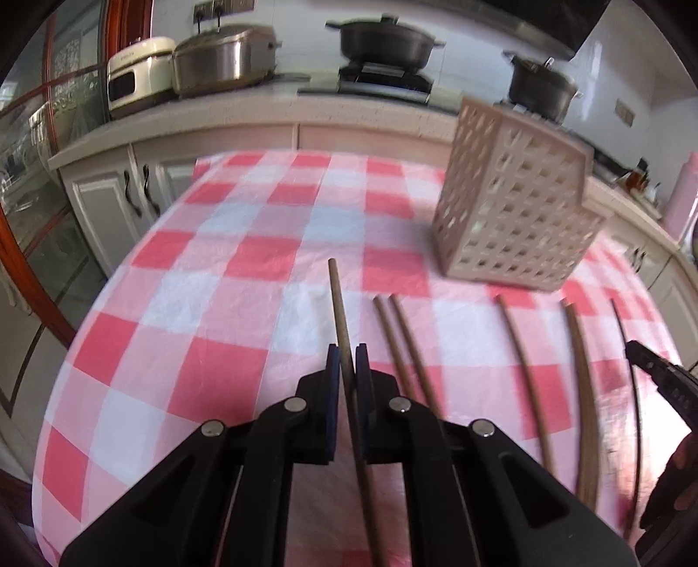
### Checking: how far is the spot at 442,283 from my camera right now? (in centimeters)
approx. 21.9 centimeters

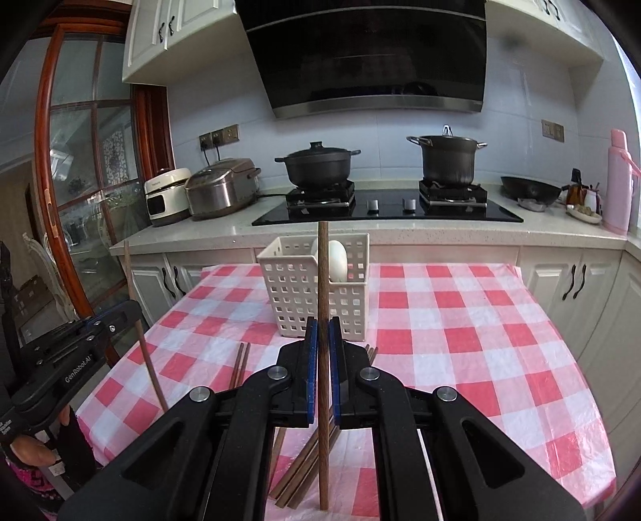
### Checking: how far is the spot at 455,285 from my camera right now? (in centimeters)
approx. 47.2 centimeters

